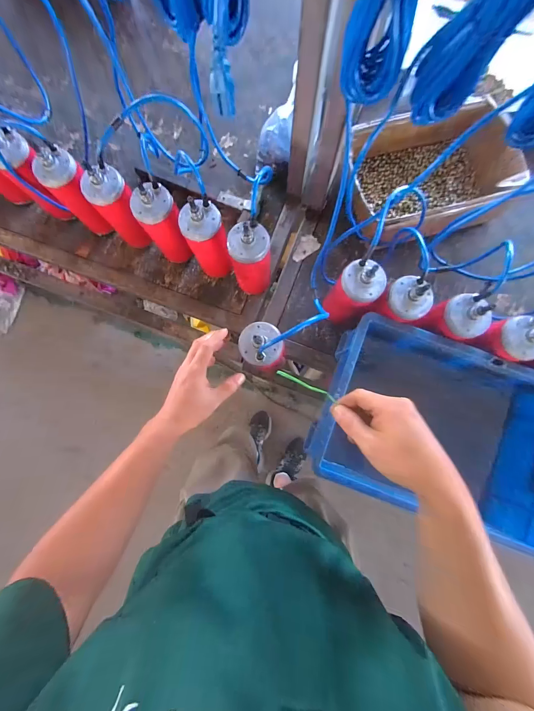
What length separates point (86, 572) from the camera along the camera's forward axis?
300 millimetres

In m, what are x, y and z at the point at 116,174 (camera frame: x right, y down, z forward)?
(-0.274, -0.329, 0.503)

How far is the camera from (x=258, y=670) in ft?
0.64

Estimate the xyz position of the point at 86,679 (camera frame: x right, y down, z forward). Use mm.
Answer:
(-127, 229, 196)

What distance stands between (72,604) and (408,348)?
0.61 meters

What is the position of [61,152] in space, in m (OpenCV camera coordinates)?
(-0.374, -0.369, 0.503)

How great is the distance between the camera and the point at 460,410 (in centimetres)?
62.9

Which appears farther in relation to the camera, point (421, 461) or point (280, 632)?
point (421, 461)

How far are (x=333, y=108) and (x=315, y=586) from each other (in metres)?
0.63

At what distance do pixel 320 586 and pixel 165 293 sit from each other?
1.983 ft

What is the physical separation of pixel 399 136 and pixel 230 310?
0.62 metres

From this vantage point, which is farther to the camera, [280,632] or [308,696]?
[280,632]

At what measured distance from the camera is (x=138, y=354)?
148.9cm

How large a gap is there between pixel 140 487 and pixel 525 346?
0.64 meters

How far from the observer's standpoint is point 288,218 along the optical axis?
66.8 centimetres

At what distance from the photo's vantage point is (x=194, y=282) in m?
0.65

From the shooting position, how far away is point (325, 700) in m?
0.18

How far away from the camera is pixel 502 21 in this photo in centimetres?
24.0

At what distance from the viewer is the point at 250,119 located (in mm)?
702

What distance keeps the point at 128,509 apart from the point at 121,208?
1.896 ft

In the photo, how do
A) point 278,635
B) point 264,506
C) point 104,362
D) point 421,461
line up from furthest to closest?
point 104,362 > point 264,506 > point 421,461 > point 278,635

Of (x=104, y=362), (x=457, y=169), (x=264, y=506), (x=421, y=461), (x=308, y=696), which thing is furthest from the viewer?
(x=104, y=362)
